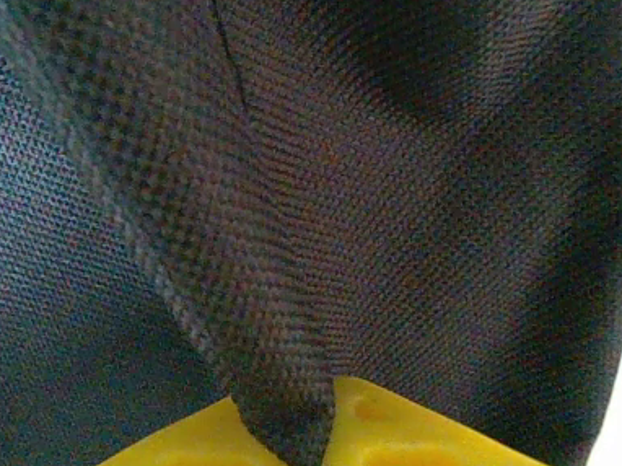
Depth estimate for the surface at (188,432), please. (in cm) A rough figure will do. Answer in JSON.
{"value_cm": 8}
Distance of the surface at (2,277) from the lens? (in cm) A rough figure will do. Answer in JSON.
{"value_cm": 11}
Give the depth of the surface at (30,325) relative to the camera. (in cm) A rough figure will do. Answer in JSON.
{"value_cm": 11}
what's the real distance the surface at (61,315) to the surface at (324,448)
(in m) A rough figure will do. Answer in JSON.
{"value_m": 0.06}
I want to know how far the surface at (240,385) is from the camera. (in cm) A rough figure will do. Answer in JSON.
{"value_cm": 7}
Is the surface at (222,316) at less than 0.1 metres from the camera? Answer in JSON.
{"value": true}
